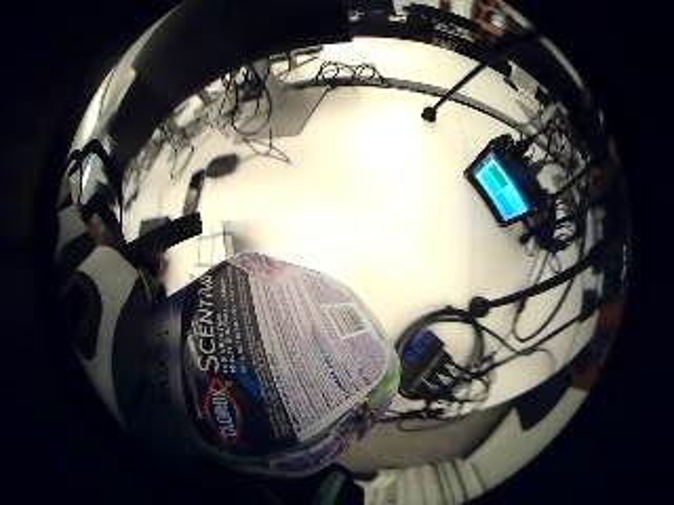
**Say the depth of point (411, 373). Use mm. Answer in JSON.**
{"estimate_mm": 156}

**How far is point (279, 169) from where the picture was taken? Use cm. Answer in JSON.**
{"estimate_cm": 31}

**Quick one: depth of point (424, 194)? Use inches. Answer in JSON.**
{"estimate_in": 10}

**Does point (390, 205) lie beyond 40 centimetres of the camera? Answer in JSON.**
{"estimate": false}

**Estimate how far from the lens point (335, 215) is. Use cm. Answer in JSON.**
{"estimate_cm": 27}

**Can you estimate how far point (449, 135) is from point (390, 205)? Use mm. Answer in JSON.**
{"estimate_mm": 242}

